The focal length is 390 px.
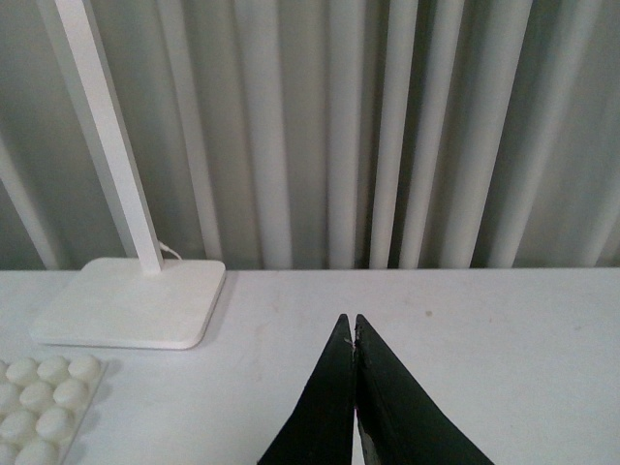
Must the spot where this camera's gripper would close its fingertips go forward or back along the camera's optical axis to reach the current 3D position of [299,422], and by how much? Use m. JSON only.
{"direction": "back", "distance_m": 0.037}

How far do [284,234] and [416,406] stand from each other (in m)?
0.522

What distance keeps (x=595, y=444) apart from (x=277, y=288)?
385 mm

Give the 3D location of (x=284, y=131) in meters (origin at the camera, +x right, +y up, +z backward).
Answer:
(-0.034, 0.140, -0.510)

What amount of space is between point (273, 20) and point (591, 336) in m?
0.532

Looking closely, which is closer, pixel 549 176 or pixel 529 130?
pixel 529 130

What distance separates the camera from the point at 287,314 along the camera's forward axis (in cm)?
50.3

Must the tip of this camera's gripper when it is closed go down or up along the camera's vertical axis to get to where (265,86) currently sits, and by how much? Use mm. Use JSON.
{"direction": "up", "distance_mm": 209}

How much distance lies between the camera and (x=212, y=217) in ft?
1.890

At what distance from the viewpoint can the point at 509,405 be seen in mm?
383

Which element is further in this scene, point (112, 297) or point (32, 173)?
point (32, 173)

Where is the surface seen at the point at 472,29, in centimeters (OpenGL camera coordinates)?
(19.0, 24.4, -44.9)

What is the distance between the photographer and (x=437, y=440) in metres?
0.060

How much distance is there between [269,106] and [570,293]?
0.484 meters

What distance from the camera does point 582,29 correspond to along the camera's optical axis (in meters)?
0.418

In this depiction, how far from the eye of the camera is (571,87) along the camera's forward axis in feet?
1.491

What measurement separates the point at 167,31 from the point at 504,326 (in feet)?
1.784

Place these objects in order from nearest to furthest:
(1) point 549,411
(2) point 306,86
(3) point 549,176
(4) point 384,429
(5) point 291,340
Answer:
1. (4) point 384,429
2. (1) point 549,411
3. (5) point 291,340
4. (2) point 306,86
5. (3) point 549,176

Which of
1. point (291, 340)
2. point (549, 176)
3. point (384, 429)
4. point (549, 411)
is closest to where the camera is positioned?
point (384, 429)

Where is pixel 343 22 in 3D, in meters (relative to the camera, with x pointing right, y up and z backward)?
(0.038, 0.245, -0.438)

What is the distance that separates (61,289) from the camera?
1.807 ft

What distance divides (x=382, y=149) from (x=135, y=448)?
1.403 ft

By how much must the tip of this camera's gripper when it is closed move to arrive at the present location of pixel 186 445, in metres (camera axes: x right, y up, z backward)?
(-0.121, -0.168, -0.250)

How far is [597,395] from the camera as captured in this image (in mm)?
392

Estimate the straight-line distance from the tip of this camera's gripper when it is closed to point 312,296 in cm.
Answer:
43.8

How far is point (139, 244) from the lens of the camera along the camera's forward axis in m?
0.518

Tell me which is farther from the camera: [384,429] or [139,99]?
[139,99]
